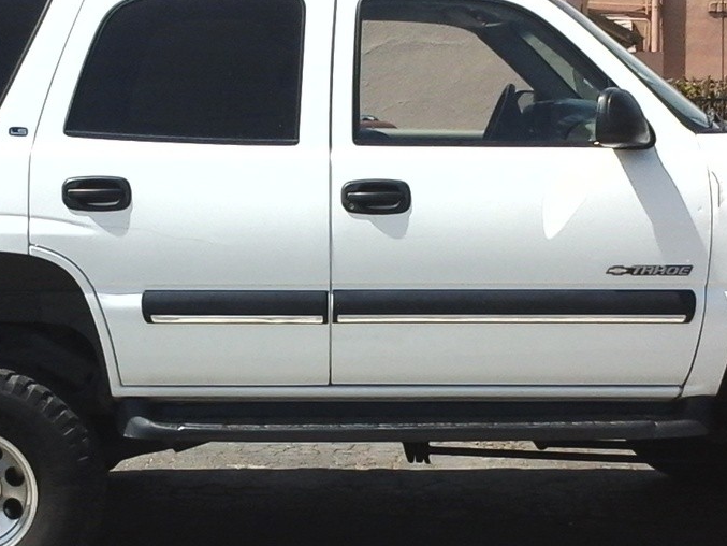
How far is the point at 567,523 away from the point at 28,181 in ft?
8.98

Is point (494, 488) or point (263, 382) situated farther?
point (494, 488)

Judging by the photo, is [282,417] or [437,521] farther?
[437,521]

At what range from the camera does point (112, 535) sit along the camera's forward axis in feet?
21.4

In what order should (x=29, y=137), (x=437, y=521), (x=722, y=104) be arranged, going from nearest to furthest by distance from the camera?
(x=29, y=137) → (x=437, y=521) → (x=722, y=104)

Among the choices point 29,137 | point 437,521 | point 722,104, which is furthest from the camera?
point 722,104

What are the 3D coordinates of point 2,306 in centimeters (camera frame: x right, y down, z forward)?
(-122, 11, 550)

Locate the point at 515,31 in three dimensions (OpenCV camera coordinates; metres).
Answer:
(0.53, -0.84, 5.76)

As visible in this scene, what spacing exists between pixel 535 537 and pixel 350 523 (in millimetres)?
758

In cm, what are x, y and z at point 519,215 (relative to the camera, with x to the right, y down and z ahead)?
(51, -19, 541)

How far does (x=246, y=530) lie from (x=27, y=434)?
1.51 meters

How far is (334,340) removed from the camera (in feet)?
17.8

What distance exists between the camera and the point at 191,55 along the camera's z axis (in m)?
5.59

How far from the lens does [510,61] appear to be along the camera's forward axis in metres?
5.81

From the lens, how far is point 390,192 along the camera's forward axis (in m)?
5.38

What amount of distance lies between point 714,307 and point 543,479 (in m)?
2.21

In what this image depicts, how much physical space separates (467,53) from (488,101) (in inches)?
7.3

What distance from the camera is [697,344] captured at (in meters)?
5.51

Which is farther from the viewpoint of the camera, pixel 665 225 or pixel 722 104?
pixel 722 104

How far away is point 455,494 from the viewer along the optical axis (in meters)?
7.22

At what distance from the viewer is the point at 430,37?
5.94 m

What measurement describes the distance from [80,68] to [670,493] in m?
3.31

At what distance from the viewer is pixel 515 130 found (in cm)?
563
